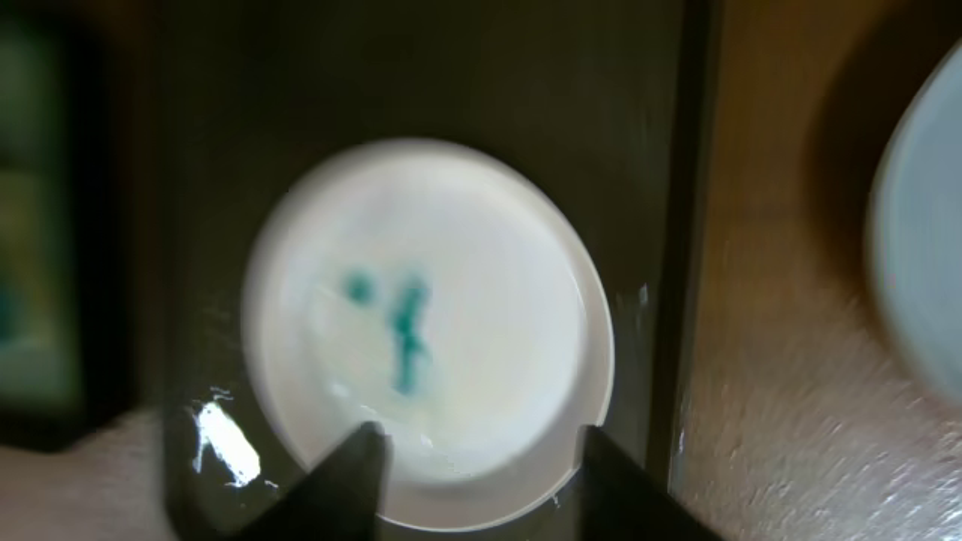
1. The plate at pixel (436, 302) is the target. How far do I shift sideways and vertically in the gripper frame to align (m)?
In the gripper's frame, pointing the fingers straight at the plate at pixel (436, 302) calls for a shift of 0.021 metres left and 0.046 metres down.
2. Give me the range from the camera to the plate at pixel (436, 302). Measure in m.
By my estimate, the plate at pixel (436, 302) is 0.244 metres from the camera.
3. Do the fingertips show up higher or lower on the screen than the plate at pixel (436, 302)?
In the image, the fingertips appear lower than the plate at pixel (436, 302).
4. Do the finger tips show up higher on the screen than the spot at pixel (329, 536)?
Yes.
